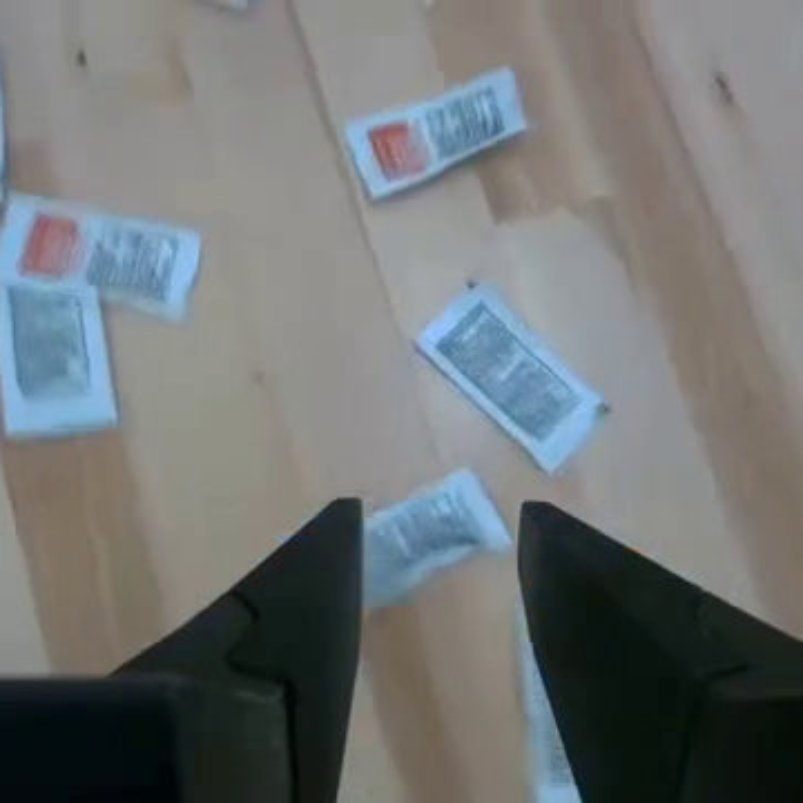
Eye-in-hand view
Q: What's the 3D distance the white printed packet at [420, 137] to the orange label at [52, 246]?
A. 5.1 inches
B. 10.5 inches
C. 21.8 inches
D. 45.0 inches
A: A. 5.1 inches
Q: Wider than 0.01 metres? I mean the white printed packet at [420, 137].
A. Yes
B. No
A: A. Yes
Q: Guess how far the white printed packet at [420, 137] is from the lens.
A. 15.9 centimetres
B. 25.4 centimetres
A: B. 25.4 centimetres
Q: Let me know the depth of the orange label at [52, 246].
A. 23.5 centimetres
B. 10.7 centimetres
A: A. 23.5 centimetres
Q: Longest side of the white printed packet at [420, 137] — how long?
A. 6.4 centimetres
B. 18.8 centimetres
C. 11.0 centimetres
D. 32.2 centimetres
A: A. 6.4 centimetres
